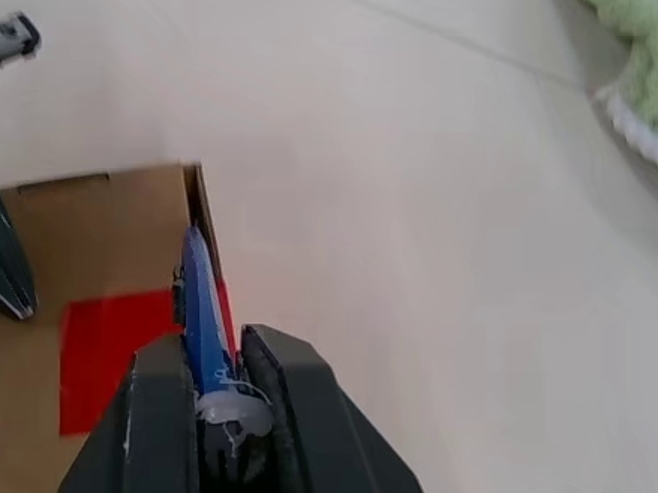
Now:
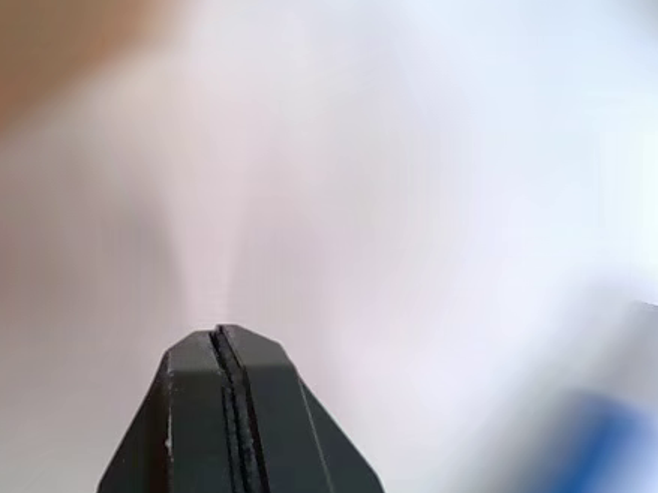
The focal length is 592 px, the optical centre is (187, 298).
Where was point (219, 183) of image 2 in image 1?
[401, 403]
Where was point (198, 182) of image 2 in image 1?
[389, 404]
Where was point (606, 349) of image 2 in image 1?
out of view
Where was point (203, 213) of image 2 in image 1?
[393, 422]
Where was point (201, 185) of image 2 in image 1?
[390, 405]
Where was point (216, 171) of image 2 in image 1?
[398, 397]
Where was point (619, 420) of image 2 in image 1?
out of view
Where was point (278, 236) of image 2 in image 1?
[440, 432]
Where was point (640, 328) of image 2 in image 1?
out of view
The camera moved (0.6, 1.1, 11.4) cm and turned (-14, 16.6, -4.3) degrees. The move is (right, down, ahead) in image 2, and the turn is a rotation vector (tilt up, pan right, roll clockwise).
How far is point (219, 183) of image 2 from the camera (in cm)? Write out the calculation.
In image 1: (401, 403)
Lens distortion: small
With the camera's turn undone = (401, 403) rotated by (14, -16.6, 4.3) degrees = (216, 263)
Disparity in y = 263 - 183 = 80 px
Pixels from centre = 263 - 298 = -35 px
Depth = (focal length * move down - pixels from centre * move ahead) / disparity = (592 * 1.1 - (-35) * 11.4) / 80 = (651.2 - (-399)) / 80 = 1050.2 / 80 = 13.1 cm
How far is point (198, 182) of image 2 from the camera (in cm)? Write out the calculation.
In image 1: (389, 404)
Lens distortion: small
With the camera's turn undone = (389, 404) rotated by (14, -16.6, 4.3) degrees = (205, 263)
Disparity in y = 263 - 182 = 81 px
Pixels from centre = 263 - 298 = -35 px
Depth = (focal length * move down - pixels from centre * move ahead) / disparity = (592 * 1.1 - (-35) * 11.4) / 81 = (651.2 - (-399)) / 81 = 1050.2 / 81 = 13.0 cm
